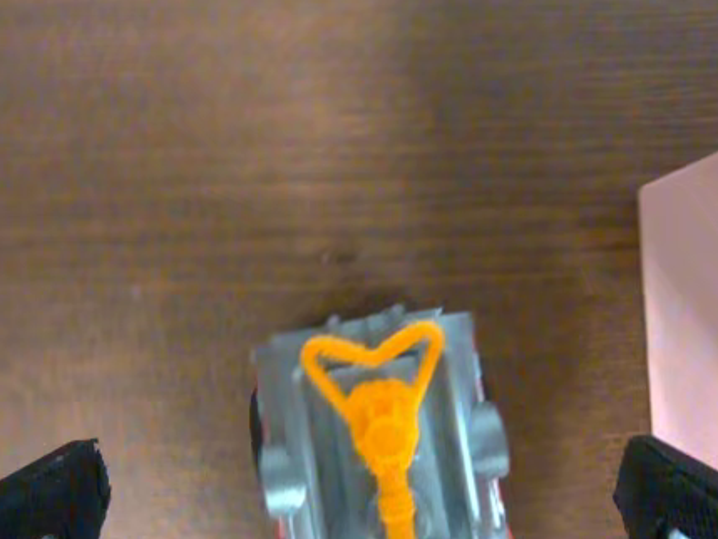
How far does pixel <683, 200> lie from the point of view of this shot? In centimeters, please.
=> about 15.0 centimeters
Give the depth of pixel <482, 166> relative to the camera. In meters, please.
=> about 0.177 meters
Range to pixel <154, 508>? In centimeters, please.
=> about 16.4 centimeters
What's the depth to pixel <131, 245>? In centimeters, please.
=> about 17.2 centimeters
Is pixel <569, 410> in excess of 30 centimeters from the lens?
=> no
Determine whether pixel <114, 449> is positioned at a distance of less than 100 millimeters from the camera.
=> no
